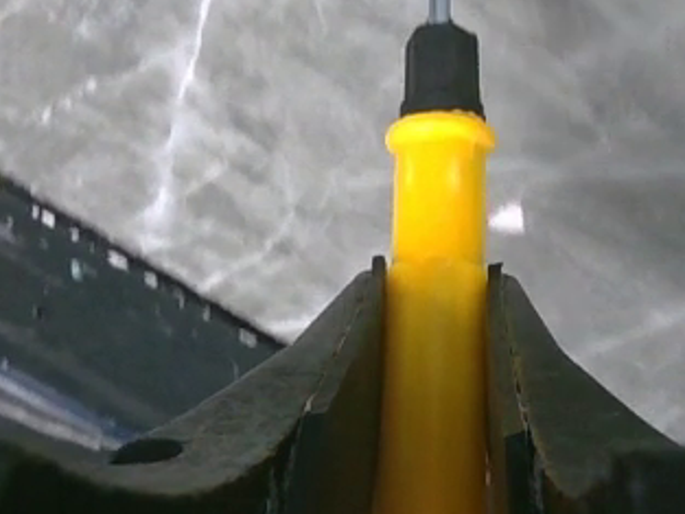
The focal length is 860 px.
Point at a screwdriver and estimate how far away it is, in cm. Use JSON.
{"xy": [447, 504], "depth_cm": 3.2}
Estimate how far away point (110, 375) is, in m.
0.255
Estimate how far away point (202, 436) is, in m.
0.077
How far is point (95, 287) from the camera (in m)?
0.240
